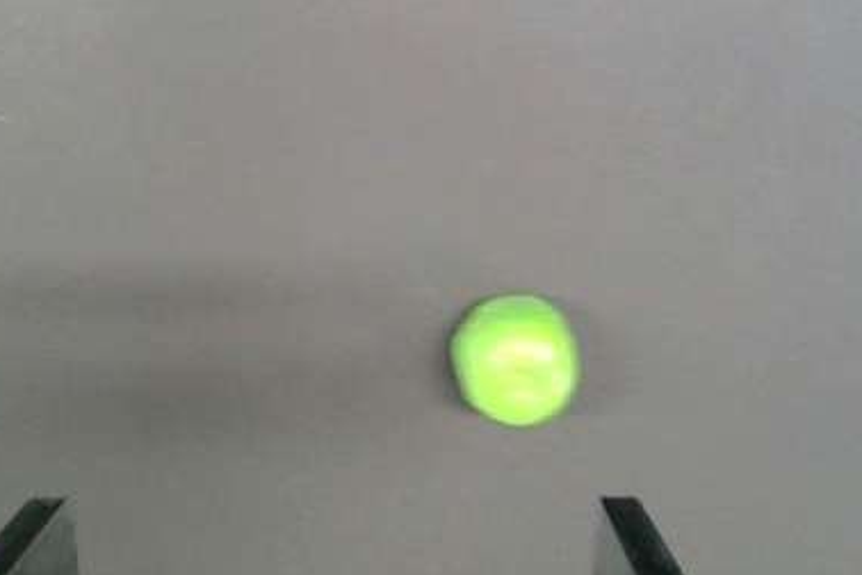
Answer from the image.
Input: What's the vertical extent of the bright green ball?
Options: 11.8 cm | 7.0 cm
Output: 7.0 cm
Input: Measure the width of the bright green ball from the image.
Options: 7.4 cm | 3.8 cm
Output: 7.4 cm
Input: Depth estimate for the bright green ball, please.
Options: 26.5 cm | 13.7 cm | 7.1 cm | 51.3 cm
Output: 51.3 cm
